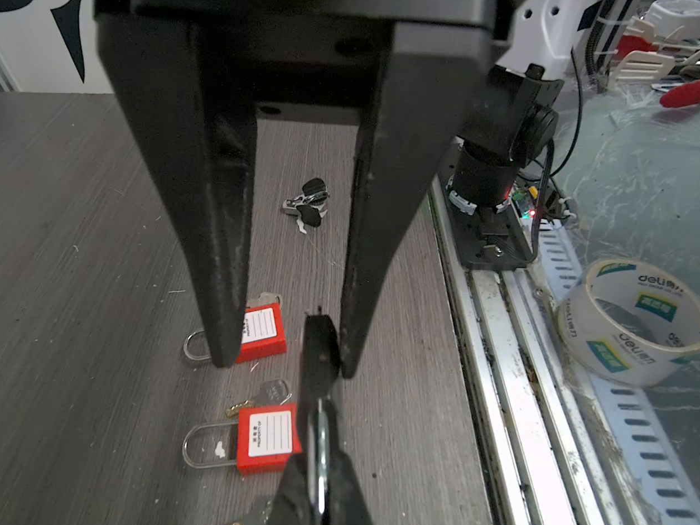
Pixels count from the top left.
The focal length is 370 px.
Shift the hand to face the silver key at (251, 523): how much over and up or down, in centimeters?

left by 4.1 centimeters and down by 16.9 centimeters

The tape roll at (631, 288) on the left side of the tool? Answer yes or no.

no

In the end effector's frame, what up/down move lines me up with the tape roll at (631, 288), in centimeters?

down by 7.8 centimeters

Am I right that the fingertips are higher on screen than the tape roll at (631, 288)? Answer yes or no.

no

